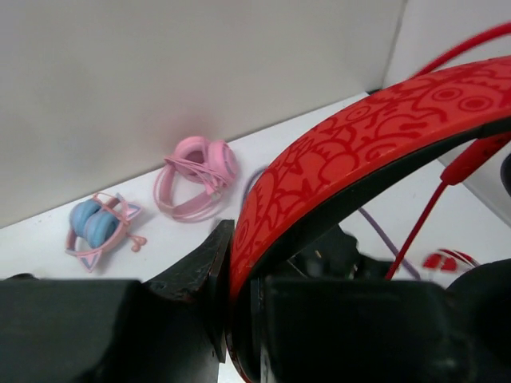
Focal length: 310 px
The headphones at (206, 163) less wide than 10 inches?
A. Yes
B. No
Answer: A.
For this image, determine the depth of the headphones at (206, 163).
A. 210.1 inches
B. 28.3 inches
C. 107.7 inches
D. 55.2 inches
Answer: B.
